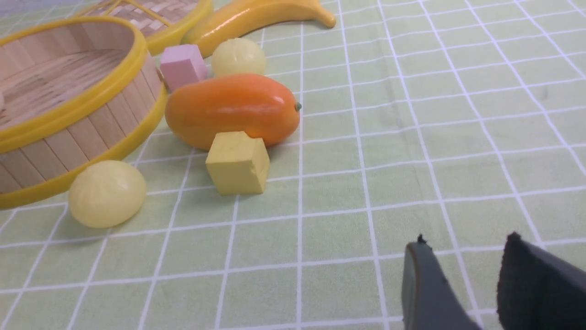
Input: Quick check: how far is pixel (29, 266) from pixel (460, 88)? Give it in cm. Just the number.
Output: 36.6
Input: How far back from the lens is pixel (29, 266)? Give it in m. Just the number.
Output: 0.298
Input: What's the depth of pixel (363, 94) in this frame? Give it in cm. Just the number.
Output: 38.0
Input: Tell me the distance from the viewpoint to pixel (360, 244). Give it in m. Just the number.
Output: 0.257
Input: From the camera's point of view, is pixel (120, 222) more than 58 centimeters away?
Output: Nope.
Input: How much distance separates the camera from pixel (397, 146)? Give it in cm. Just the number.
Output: 32.3
